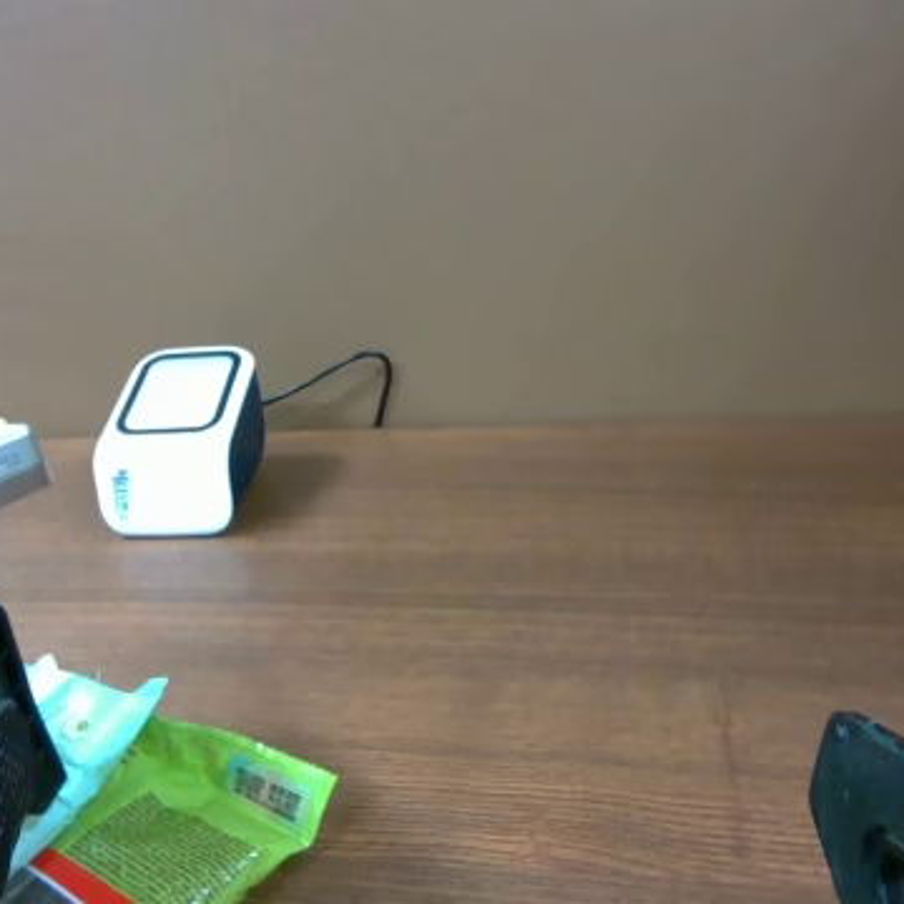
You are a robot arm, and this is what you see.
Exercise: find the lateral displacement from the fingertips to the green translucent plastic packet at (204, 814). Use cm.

Left: 7.9 centimeters.

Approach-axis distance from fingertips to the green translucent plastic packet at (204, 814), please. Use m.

0.139 meters.

